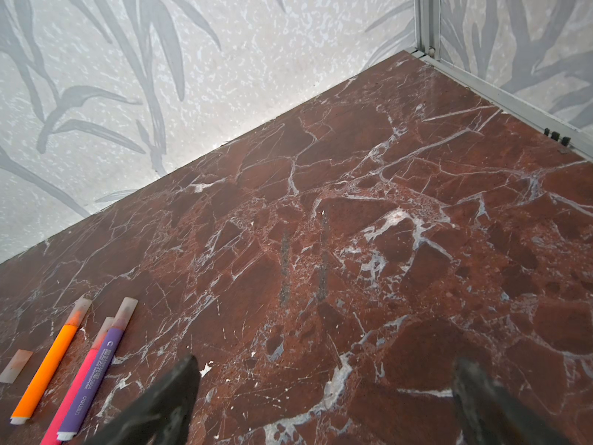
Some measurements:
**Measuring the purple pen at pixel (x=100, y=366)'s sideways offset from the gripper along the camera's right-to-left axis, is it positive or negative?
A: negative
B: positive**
B

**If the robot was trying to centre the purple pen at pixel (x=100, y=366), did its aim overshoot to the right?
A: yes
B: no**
A

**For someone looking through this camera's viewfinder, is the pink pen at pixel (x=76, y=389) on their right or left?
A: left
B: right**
A

